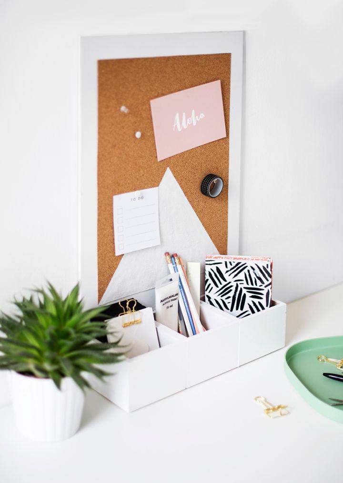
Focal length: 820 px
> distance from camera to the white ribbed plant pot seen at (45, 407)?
approximately 3.6 ft
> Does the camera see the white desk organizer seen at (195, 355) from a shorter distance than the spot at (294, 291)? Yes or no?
yes
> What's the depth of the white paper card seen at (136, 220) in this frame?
approximately 4.2 ft
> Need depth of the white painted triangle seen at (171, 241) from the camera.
approximately 4.5 ft
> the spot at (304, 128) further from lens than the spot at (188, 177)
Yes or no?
yes
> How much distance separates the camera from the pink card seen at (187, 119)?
approximately 4.3 ft
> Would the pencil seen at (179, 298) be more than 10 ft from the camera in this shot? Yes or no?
no
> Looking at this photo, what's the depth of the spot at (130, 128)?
approximately 4.1 ft
